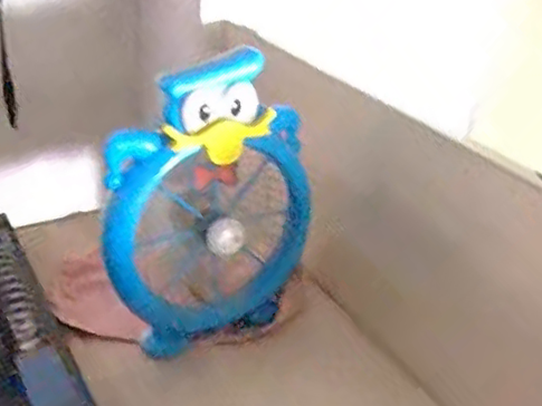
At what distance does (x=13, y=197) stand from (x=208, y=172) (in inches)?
35.94

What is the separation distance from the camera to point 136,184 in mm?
645

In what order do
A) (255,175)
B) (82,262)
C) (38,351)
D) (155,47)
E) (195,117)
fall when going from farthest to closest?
(155,47)
(82,262)
(255,175)
(195,117)
(38,351)

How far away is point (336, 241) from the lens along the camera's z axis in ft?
2.501

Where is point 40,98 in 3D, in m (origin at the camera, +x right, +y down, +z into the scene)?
(-0.479, -0.218, 1.407)

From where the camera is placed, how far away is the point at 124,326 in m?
0.792

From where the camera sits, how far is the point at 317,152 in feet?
2.443

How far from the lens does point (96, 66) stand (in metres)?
1.414

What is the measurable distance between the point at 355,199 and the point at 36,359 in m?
0.390

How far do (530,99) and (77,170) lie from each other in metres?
1.336

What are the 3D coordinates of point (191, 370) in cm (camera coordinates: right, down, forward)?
(-8.9, 18.9, 76.0)

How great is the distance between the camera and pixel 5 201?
1.451 metres

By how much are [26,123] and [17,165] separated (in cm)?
9.7

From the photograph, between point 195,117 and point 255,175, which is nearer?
point 195,117

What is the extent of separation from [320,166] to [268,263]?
0.125m

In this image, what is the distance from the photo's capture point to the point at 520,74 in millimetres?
1978

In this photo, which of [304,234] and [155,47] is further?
[155,47]

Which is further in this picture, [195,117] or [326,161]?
[326,161]

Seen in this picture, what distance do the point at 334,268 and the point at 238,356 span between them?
0.482 feet

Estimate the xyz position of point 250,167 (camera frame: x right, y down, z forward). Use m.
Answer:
(-0.021, -0.037, 0.718)

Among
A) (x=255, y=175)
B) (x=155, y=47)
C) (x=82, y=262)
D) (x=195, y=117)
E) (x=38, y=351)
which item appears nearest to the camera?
(x=38, y=351)

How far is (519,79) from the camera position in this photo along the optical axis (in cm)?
199.2

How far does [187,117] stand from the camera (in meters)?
0.625
